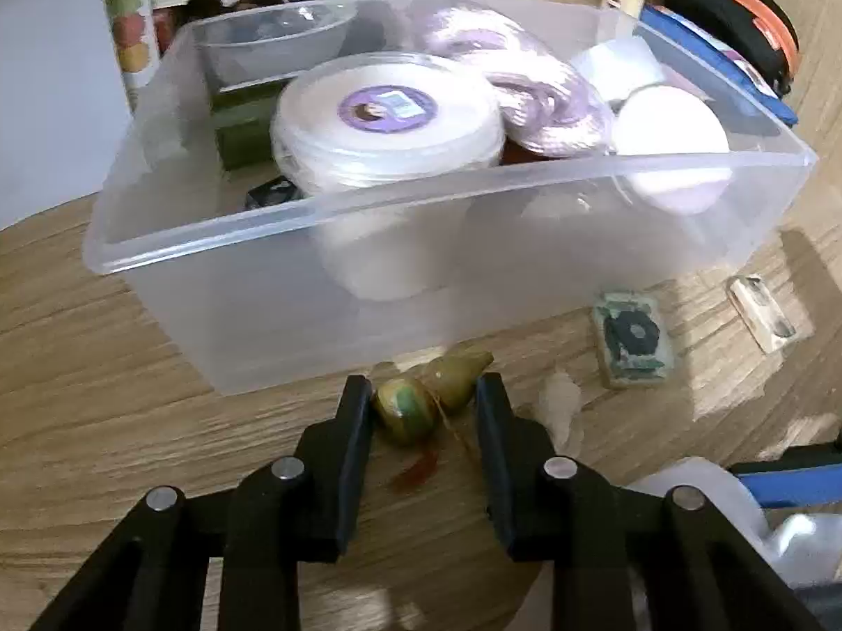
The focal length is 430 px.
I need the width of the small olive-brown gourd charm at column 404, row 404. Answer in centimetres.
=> 1.6 centimeters.
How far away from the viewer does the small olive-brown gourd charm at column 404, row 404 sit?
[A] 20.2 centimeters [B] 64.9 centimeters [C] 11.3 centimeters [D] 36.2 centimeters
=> [C] 11.3 centimeters
